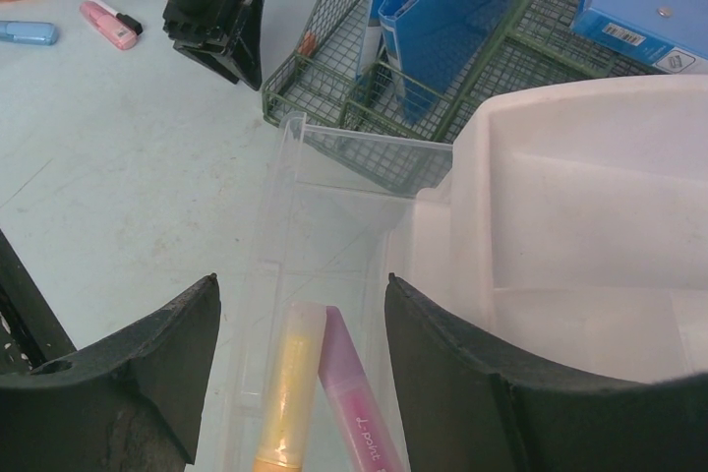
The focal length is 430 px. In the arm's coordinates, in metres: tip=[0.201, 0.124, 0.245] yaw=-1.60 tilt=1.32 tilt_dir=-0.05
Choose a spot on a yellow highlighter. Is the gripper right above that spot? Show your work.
Yellow highlighter: pixel (288, 383)
Spot straight below the gripper: (289, 328)
Offset right in the picture ≈ 0.000 m
Offset up in the picture ≈ -0.027 m
Picture right, in the arm's axes = (cos(yaw), sin(yaw)) = (cos(-1.60), sin(-1.60)) = (-0.029, -1.000)
Picture up, in the arm's axes = (-sin(yaw), cos(yaw)) = (1.000, -0.029)
Move = offset right * picture right + offset up * picture up = 0.000 * (-0.029, -1.000) + (-0.027) * (1.000, -0.029) = (-0.027, 0.001) m
New position = tip + move = (0.201, 0.124) + (-0.027, 0.001) = (0.174, 0.125) m
Distance to move = sqrt((-0.027)^2 + 0.001^2) = 0.027 m
Lined up (within 0.02 m)? 0.027 >= 0.02, so no
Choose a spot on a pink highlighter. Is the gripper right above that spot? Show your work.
Pink highlighter: pixel (358, 393)
Spot straight below the gripper: (289, 328)
Offset right in the picture ≈ 0.036 m
Offset up in the picture ≈ -0.030 m
Picture right, in the arm's axes = (cos(yaw), sin(yaw)) = (cos(-1.60), sin(-1.60)) = (-0.029, -1.000)
Picture up, in the arm's axes = (-sin(yaw), cos(yaw)) = (1.000, -0.029)
Move = offset right * picture right + offset up * picture up = 0.036 * (-0.029, -1.000) + (-0.030) * (1.000, -0.029) = (-0.031, -0.035) m
New position = tip + move = (0.201, 0.124) + (-0.031, -0.035) = (0.170, 0.089) m
Distance to move = sqrt((-0.031)^2 + (-0.035)^2) = 0.047 m
Lined up (within 0.02 m)? 0.047 >= 0.02, so no
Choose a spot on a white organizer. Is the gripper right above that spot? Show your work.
White organizer: pixel (574, 196)
Spot straight below the gripper: (289, 328)
Offset right in the picture ≈ 0.145 m
Offset up in the picture ≈ 0.063 m
Picture right, in the arm's axes = (cos(yaw), sin(yaw)) = (cos(-1.60), sin(-1.60)) = (-0.029, -1.000)
Picture up, in the arm's axes = (-sin(yaw), cos(yaw)) = (1.000, -0.029)
Move = offset right * picture right + offset up * picture up = 0.145 * (-0.029, -1.000) + 0.063 * (1.000, -0.029) = (0.059, -0.147) m
New position = tip + move = (0.201, 0.124) + (0.059, -0.147) = (0.260, -0.023) m
Distance to move = sqrt(0.059^2 + (-0.147)^2) = 0.158 m
Lined up (within 0.02 m)? 0.158 >= 0.02, so no
